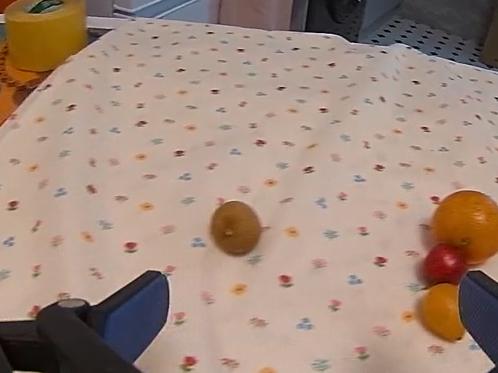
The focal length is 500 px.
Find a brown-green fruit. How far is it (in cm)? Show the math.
Position in the image: (235, 226)
Opposite edges: (222, 252), (248, 205)
Size in the image = sqrt((248 - 222)^2 + (252 - 205)^2) = 54 px
Physical size: about 2.9 cm
Depth = focal length * physical size / size in the image = 500 * 2.9 / 54 = 26.9 cm
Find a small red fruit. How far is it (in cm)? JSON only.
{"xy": [445, 263], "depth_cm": 25.2}
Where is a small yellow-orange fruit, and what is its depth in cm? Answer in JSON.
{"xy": [441, 309], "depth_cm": 23.2}
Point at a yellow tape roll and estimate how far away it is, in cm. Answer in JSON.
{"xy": [46, 30], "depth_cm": 37.4}
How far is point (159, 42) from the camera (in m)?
0.452
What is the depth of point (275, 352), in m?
0.215
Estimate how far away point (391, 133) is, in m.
0.382
